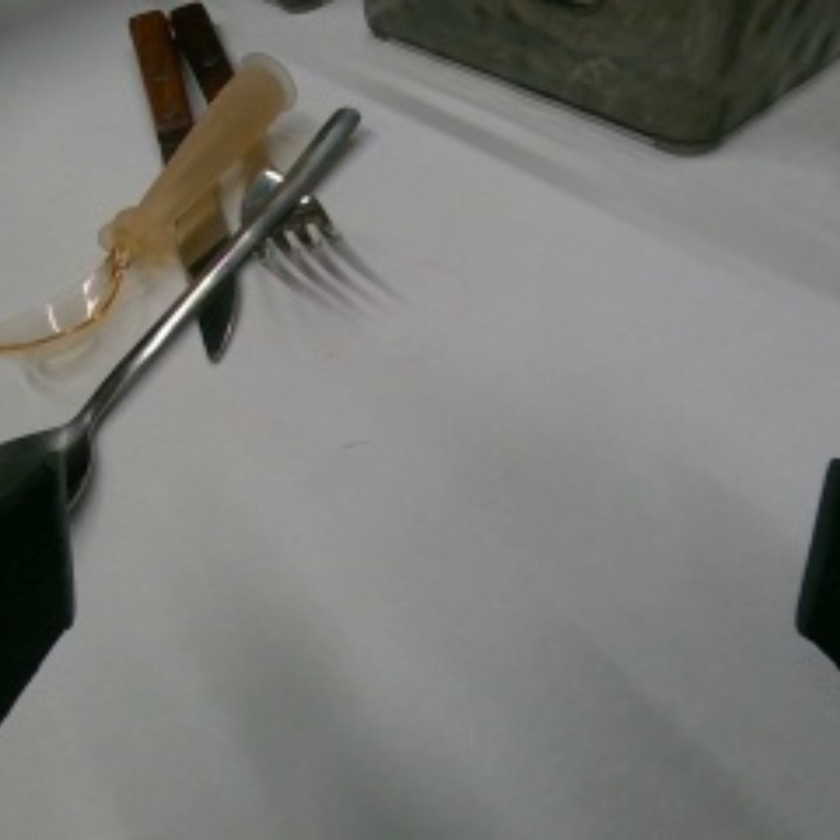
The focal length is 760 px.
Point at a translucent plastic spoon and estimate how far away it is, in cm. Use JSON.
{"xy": [138, 236], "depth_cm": 20.6}
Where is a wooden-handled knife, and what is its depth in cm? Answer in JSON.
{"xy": [204, 225], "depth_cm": 21.7}
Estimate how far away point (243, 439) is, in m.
0.170
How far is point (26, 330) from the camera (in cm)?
20.9
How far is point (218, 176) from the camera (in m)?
0.226
